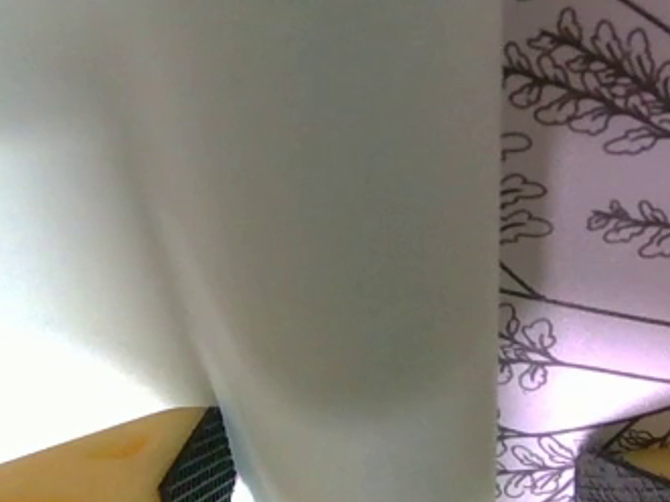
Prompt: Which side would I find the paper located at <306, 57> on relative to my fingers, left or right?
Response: Left

